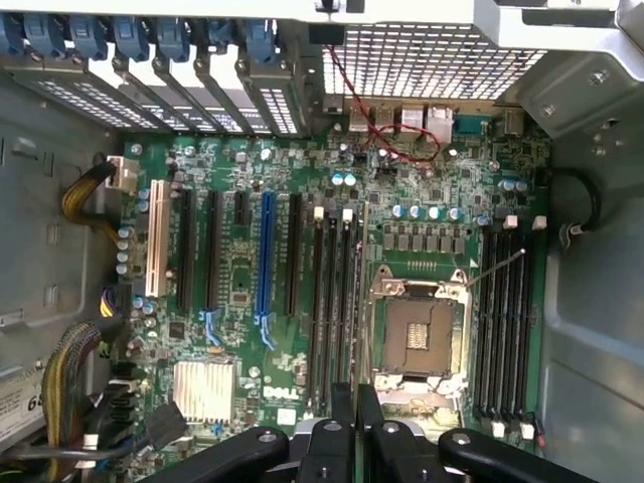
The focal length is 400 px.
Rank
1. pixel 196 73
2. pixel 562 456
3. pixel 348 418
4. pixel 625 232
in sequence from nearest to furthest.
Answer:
pixel 348 418 < pixel 196 73 < pixel 625 232 < pixel 562 456

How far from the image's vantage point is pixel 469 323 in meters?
0.29

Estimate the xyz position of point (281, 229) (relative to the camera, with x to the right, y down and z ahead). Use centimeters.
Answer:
(-3.0, -1.2, 30.1)

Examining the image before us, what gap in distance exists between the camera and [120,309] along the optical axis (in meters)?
0.29

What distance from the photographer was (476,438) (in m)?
0.09

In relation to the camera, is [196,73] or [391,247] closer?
[196,73]

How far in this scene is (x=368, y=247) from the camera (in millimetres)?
298

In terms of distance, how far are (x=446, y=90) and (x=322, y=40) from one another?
0.359 ft

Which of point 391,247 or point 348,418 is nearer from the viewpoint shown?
point 348,418

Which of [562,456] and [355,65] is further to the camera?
[562,456]

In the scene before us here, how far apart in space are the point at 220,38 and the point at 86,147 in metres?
0.15

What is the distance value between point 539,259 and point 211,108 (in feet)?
0.83

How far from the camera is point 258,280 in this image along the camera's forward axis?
0.967ft

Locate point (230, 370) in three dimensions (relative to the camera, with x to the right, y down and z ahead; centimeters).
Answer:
(-6.7, 9.3, 29.4)

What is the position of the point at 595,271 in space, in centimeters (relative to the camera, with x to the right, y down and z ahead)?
(16.9, 1.5, 24.1)

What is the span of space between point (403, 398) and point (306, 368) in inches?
2.92

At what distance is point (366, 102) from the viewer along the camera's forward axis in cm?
26.8

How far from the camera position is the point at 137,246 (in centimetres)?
30.3

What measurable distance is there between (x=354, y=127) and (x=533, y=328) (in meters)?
0.20

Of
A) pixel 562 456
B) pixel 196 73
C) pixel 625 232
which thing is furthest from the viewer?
pixel 562 456

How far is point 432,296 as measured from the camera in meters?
0.29

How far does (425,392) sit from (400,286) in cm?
8.0

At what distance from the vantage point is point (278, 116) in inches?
9.85
